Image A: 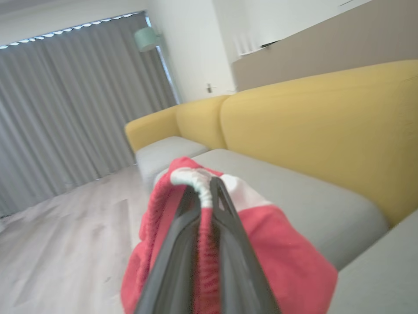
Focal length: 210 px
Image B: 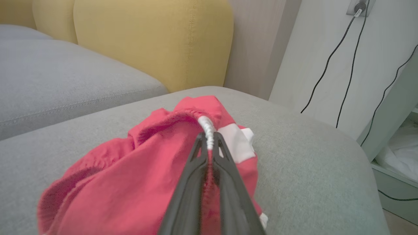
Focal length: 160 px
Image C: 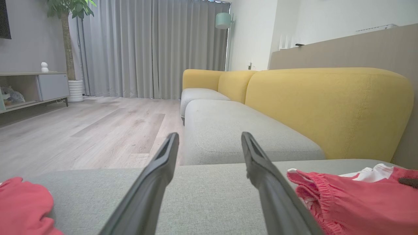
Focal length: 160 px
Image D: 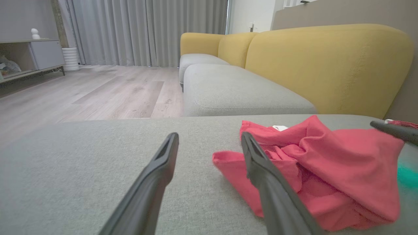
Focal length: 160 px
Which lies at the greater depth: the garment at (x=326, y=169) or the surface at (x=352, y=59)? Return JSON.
{"estimate": "surface at (x=352, y=59)"}
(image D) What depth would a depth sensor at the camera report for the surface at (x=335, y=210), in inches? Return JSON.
{"estimate_in": 6.0}
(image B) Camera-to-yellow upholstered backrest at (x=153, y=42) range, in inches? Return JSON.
{"estimate_in": 25.2}
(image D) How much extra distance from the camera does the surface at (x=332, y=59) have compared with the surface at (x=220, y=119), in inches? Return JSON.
{"estimate_in": 10.1}
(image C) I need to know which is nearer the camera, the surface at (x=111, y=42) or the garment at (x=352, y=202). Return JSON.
{"estimate": "garment at (x=352, y=202)"}
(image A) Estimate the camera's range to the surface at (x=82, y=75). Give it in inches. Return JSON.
{"estimate_in": 115.9}
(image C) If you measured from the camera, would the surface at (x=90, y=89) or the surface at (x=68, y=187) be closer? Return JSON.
{"estimate": "surface at (x=68, y=187)"}
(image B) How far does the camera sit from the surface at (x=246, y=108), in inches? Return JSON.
{"estimate_in": 16.2}
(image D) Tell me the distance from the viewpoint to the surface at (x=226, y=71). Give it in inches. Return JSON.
{"estimate_in": 44.2}
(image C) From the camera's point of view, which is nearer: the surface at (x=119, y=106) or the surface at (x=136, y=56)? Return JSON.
{"estimate": "surface at (x=119, y=106)"}
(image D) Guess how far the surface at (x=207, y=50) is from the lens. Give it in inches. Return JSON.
{"estimate_in": 102.7}
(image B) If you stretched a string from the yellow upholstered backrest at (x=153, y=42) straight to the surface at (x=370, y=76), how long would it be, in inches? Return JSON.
{"estimate_in": 38.0}
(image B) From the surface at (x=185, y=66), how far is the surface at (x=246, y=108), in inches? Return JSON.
{"estimate_in": 12.8}
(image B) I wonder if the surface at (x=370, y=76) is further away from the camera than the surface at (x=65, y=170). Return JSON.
{"estimate": true}
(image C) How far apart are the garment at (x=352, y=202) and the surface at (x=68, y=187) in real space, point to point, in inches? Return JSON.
{"estimate_in": 18.5}
